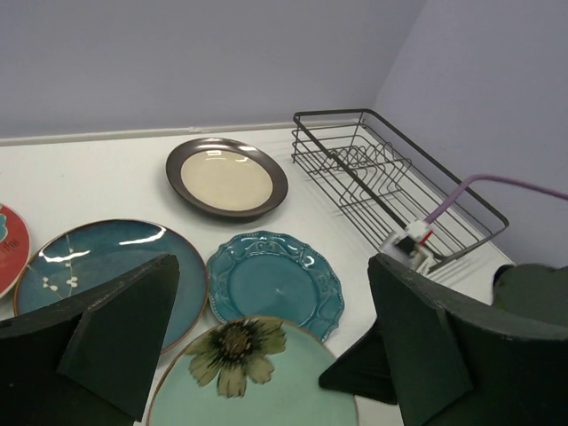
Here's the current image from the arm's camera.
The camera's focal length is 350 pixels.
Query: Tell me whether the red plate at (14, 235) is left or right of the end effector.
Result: Left
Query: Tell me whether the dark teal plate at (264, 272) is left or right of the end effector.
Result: Left
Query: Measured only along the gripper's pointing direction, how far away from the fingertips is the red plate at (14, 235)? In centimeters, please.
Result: About 17 centimeters
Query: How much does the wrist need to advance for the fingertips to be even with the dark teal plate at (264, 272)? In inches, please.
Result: About 7 inches
